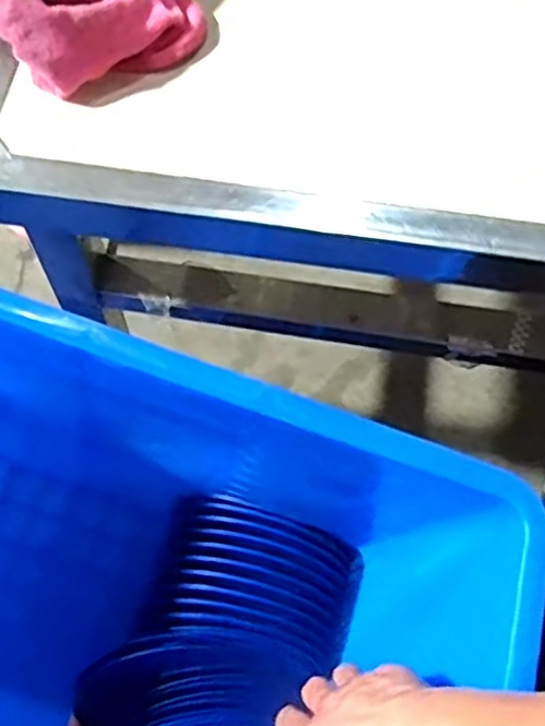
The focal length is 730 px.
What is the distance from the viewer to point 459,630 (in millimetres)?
467

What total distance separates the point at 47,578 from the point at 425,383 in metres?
0.482

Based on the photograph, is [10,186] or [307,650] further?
[307,650]

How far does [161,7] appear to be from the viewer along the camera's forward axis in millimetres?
451

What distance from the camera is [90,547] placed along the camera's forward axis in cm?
74.0

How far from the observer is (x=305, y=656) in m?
0.598

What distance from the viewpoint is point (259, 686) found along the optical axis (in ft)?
1.889

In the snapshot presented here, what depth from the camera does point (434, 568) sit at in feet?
1.719

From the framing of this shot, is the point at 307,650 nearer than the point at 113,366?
No

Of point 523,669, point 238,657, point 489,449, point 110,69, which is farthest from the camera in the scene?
point 489,449

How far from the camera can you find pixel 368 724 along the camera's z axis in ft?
1.286

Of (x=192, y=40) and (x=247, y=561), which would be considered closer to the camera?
(x=192, y=40)

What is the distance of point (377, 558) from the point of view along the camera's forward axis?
2.065 ft

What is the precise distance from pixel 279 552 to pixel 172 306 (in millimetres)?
225

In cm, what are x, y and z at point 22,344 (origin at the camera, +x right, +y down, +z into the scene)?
(-14.9, -1.1, 42.3)

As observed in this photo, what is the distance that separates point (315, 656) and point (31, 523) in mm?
323

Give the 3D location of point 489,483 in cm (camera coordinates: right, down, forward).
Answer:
(12.8, 7.2, 43.8)

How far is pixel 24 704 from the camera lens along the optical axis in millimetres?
687

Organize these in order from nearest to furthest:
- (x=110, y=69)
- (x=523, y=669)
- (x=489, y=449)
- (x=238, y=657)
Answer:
1. (x=523, y=669)
2. (x=110, y=69)
3. (x=238, y=657)
4. (x=489, y=449)

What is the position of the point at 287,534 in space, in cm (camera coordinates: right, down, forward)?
(1.3, 14.5, 61.1)

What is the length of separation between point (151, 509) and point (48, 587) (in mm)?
131

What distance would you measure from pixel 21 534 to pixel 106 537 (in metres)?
0.087

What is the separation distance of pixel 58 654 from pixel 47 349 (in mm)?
429
